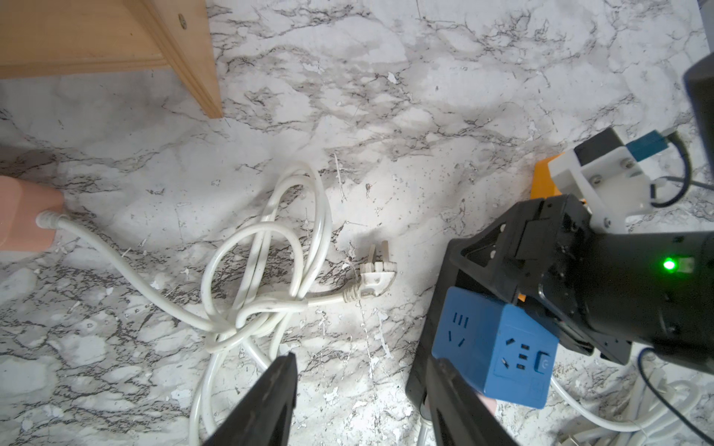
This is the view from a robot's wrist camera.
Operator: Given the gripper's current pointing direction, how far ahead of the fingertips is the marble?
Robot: 24.9 cm.
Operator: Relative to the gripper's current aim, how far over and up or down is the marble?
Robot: 7.0 cm to the right, then 8.2 cm up.
